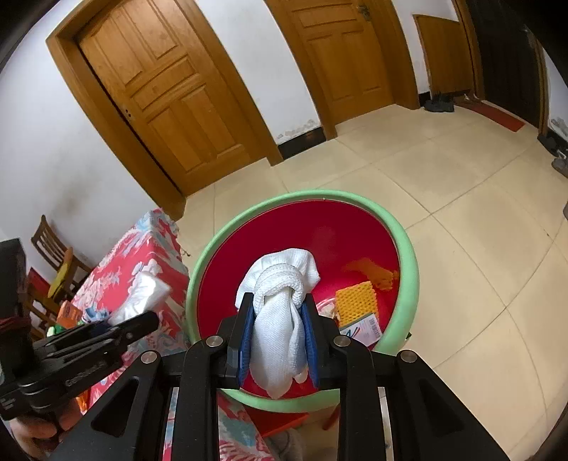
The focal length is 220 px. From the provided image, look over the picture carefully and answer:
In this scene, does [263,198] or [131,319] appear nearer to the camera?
[131,319]

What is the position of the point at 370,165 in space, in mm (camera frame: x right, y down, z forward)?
(506, -432, 1096)

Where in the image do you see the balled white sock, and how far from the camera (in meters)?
[280,312], 0.101 meters

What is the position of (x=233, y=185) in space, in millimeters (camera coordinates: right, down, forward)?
(-339, -425, 1557)

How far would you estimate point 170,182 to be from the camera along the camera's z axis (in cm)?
161.8

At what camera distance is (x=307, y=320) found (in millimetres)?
93

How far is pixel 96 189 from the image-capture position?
1.21 metres

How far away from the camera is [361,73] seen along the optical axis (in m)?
1.29

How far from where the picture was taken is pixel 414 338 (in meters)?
0.52

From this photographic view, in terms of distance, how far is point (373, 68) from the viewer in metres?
1.26

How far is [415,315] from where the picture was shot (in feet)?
1.84

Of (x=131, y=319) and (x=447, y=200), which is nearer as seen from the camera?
(x=131, y=319)

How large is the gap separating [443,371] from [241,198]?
1.36 m

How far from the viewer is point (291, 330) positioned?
0.10 m

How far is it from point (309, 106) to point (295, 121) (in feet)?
0.47

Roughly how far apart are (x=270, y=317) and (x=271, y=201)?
200 mm

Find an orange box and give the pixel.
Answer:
[69,314]

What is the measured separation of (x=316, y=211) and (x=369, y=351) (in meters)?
0.22

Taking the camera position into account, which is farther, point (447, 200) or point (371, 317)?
point (447, 200)
